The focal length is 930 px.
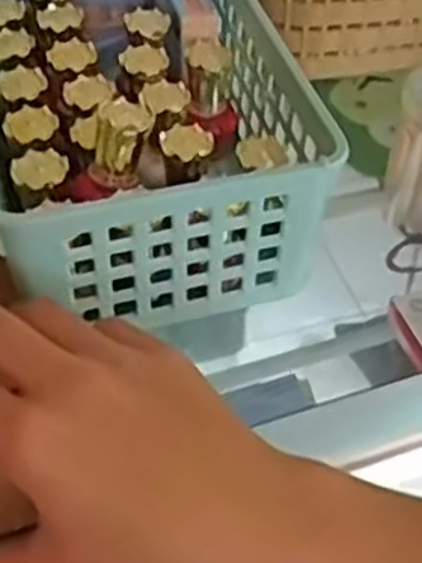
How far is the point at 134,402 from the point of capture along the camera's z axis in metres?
0.297

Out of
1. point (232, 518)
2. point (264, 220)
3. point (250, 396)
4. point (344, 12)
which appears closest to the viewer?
point (232, 518)

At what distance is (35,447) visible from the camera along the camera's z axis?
0.291 metres

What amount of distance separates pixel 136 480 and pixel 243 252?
12.0 cm

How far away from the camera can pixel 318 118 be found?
369mm

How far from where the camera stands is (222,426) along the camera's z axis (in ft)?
1.025

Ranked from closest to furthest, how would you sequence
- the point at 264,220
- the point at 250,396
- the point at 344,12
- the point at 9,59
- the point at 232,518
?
the point at 232,518 < the point at 264,220 < the point at 9,59 < the point at 344,12 < the point at 250,396

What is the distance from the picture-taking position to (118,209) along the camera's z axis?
341mm

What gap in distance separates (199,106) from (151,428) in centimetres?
20.7

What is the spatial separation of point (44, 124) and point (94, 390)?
0.148m

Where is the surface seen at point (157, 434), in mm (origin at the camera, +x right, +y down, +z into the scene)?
(-16, 47, 293)

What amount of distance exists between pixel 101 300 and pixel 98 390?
0.262 ft

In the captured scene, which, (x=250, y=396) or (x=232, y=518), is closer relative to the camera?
(x=232, y=518)

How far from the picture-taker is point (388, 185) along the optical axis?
0.747 metres

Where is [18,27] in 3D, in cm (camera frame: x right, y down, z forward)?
(-9.1, -12.2, 44.7)

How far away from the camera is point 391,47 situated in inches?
20.02

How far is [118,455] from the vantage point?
29.0 centimetres

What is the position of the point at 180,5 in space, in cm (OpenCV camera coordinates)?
(-1.5, -13.7, 45.4)

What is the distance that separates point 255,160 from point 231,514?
6.13 inches

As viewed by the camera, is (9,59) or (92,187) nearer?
(92,187)

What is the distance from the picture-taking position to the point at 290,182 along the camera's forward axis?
1.160 ft

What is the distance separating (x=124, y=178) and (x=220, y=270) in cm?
5.4

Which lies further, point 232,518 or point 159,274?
point 159,274
